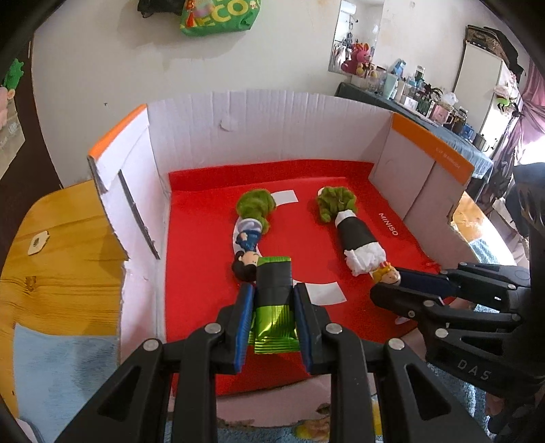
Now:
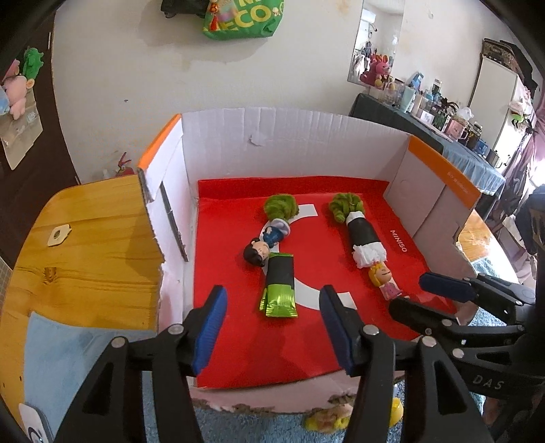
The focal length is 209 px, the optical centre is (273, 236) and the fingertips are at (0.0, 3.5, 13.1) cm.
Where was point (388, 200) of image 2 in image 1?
[374, 182]
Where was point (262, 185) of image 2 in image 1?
[238, 172]
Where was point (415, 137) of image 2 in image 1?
[398, 115]
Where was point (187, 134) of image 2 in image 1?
[153, 124]
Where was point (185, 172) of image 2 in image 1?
[153, 164]
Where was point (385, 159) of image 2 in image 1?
[368, 138]
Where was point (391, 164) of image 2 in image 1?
[374, 144]
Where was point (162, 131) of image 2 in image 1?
[122, 120]
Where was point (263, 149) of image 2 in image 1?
[236, 134]
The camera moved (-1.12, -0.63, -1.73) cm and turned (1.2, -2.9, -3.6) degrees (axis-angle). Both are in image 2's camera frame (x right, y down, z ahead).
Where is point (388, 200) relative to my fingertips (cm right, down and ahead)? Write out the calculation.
Same point in image 1: (374, 182)
Lens distortion: too large to triangulate
Estimated depth ≈ 26.8 cm
Right of the camera ≈ 16.7 cm
Down from the camera ≈ -5.2 cm
Offset = (right, down, depth) − fingertips = (16.7, -5.2, 26.8) − (0.0, 3.5, 13.1) = (16.7, -8.7, 13.7) cm
Between the fingers? no
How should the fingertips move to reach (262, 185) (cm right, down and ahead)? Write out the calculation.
Same point in image 1: (238, 172)
Lens distortion: too large to triangulate
Estimated depth ≈ 23.4 cm
Right of the camera = (x − centre x) × depth / focal length = (262 − 273) × 23.4 / 209 = -1.2 cm
Down from the camera = (y − centre y) × depth / focal length = (185 − 236) × 23.4 / 209 = -5.7 cm
Offset = (right, down, depth) − fingertips = (-1.2, -5.7, 23.4) − (0.0, 3.5, 13.1) = (-1.2, -9.2, 10.3) cm
Between the fingers? no
